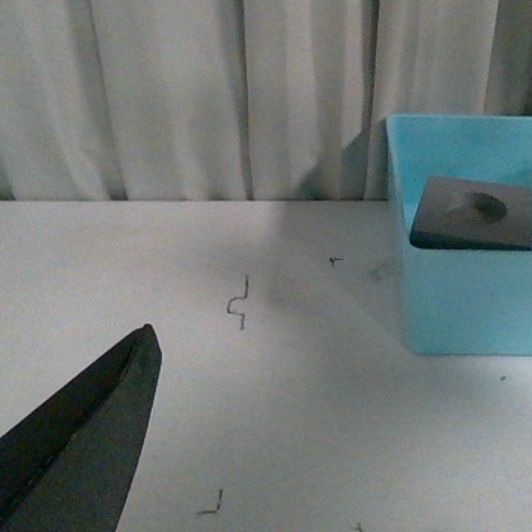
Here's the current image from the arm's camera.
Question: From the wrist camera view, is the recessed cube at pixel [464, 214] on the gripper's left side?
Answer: No.

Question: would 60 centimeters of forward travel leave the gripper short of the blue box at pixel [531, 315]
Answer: No.

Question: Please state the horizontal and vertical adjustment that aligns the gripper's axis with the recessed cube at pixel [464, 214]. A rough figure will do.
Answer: Right by 10 centimeters and down by 17 centimeters.

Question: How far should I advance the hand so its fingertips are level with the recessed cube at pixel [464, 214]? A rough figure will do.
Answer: 34 centimeters.

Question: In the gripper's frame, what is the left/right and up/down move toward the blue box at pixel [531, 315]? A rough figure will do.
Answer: Right by 13 centimeters and down by 21 centimeters.

